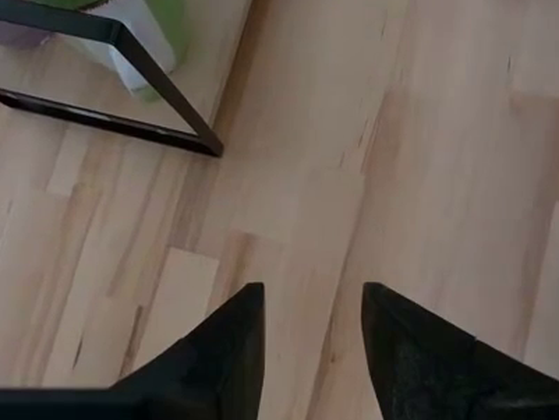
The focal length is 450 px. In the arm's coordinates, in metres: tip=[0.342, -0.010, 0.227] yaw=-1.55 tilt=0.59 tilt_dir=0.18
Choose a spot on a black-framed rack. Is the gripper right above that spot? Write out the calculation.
Black-framed rack: at (96, 106)
Going straight down, the gripper lands at: (326, 326)
Error right in the image ≈ -0.165 m
Error up in the image ≈ 0.157 m
Image right, in the arm's axes = (cos(yaw), sin(yaw)) = (cos(-1.55), sin(-1.55)) = (0.021, -1.000)
Image up, in the arm's axes = (-sin(yaw), cos(yaw)) = (1.000, 0.021)
Move = error right × image right + error up × image up = -0.165 × (0.021, -1.000) + 0.157 × (1.000, 0.021) = (0.154, 0.168) m
Target = tip + move = (0.342, -0.010) + (0.154, 0.168) = (0.496, 0.158) m
Length of the move = √(0.154² + 0.168²) = 0.228 m
Lined up (within 0.02 m)? 0.228 ≥ 0.02, so no
